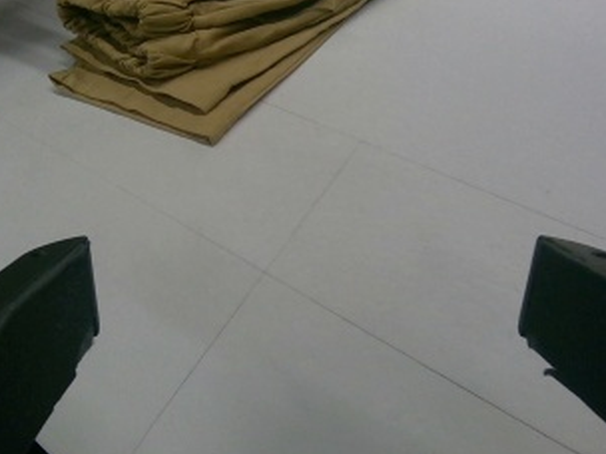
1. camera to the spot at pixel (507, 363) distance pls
~17.8 cm.
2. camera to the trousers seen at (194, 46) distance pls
~25.7 cm.
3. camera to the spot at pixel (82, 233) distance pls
~21.3 cm.
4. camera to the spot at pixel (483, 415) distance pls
~16.8 cm.
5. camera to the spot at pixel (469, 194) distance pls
~22.1 cm.
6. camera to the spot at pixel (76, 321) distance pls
~7.8 cm.
